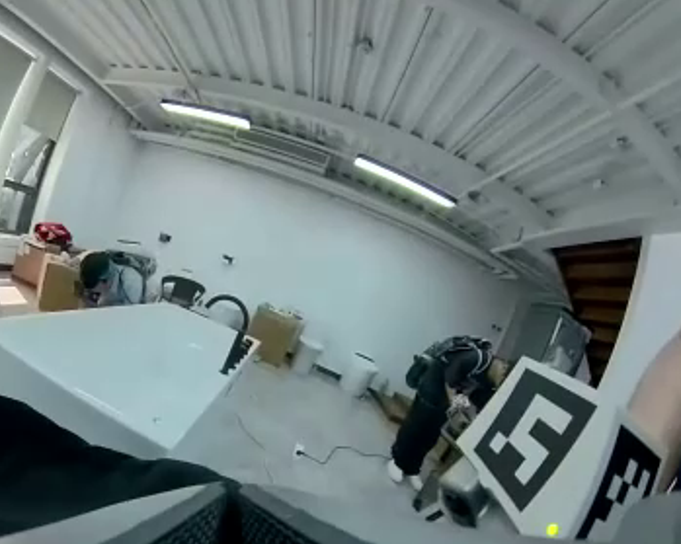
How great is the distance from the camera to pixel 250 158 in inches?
167.37

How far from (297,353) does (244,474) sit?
2781mm

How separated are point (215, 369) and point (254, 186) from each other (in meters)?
4.030

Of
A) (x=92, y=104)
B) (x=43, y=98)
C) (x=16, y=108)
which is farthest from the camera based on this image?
(x=92, y=104)

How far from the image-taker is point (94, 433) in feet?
1.465

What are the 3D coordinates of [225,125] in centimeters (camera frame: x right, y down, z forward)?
(-153.0, -223.6, 408.7)

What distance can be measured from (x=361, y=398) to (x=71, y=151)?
5449 millimetres

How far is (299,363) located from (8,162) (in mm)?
4684

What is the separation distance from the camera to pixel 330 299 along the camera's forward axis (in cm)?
469.2

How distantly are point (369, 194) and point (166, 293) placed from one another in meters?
3.442

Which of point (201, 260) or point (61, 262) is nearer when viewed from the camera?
point (61, 262)

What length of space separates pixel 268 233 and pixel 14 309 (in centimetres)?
357.5

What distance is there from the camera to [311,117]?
316.1cm

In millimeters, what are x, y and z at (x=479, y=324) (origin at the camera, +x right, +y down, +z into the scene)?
(2320, 780, 5000)

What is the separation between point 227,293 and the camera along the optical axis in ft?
14.581

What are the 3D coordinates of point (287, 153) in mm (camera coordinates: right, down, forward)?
(-629, -1612, 3973)

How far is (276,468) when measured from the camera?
1557 millimetres

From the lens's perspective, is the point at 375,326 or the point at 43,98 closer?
the point at 43,98

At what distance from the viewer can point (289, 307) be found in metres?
4.590

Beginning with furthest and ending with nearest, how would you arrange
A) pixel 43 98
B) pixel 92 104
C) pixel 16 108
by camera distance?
pixel 92 104
pixel 43 98
pixel 16 108

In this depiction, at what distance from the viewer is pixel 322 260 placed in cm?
470.9

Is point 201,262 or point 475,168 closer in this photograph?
point 475,168

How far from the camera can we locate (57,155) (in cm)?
276.3
